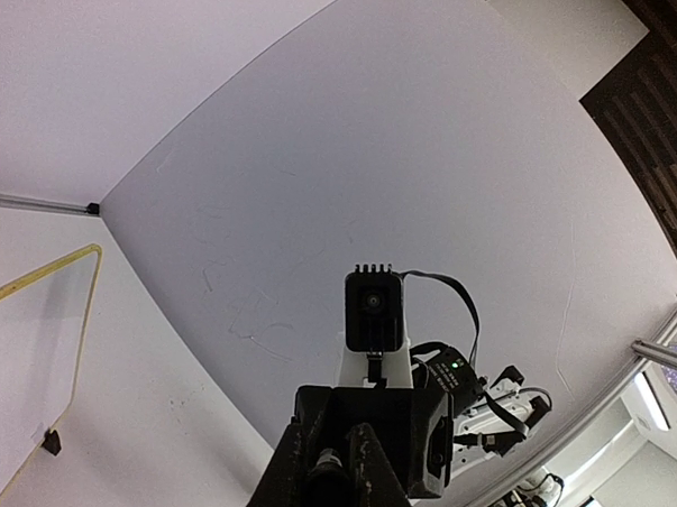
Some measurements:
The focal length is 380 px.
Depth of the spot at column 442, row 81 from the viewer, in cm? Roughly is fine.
The spot at column 442, row 81 sits about 69 cm away.
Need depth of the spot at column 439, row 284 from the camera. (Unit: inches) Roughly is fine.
The spot at column 439, row 284 sits about 28 in away.
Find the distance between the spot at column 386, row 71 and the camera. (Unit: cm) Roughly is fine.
70 cm.
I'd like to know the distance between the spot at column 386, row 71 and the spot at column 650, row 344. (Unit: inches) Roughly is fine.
Close to 33 in.
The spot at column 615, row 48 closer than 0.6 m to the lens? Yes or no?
No.
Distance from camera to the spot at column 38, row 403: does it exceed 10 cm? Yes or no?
Yes.
